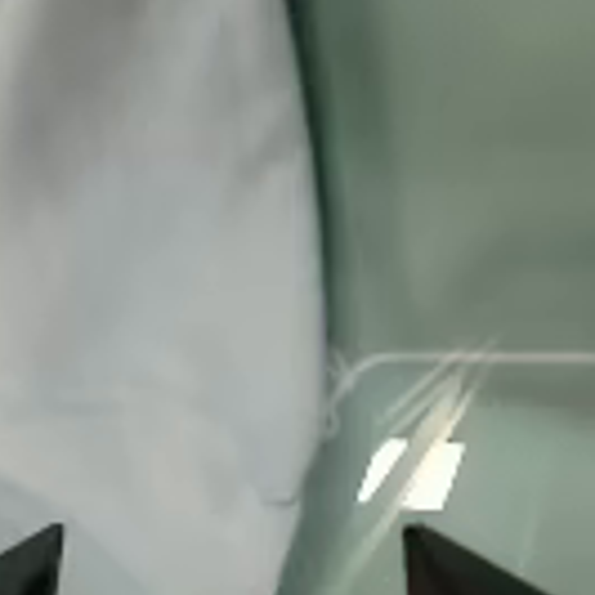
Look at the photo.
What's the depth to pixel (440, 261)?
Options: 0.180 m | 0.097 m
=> 0.180 m
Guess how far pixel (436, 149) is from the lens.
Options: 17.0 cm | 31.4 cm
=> 17.0 cm
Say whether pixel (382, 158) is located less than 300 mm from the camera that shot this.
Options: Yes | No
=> Yes
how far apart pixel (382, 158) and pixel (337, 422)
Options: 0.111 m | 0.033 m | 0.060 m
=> 0.060 m
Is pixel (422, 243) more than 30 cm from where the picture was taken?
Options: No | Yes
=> No
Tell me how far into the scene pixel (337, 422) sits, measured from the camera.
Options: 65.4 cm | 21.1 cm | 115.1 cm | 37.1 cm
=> 21.1 cm
